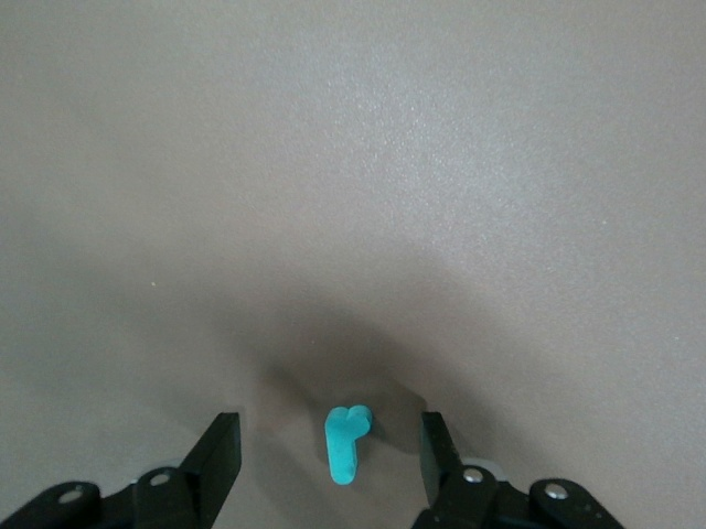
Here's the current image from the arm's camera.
**Question:** Does the surface at (479,107) fall at a range of less than 70mm from the camera?
**Answer:** no

**Question:** Tell me the distance between the camera and the surface at (271,129). Roughly is fine. Answer in a sentence.
**Answer:** In camera coordinates, the surface at (271,129) has a depth of 150mm.

**Question:** Is the surface at (560,104) less than 300mm from the camera?
**Answer:** yes

**Question:** For this image, determine the depth of the surface at (567,45). Roughly is fine. Answer in a sentence.
**Answer:** Measured from the camera, the surface at (567,45) is 139mm away.

**Question:** Camera distance of the surface at (334,283)? Roughly is fine. Answer in a sentence.
**Answer:** The range from the camera to the surface at (334,283) is 151mm.

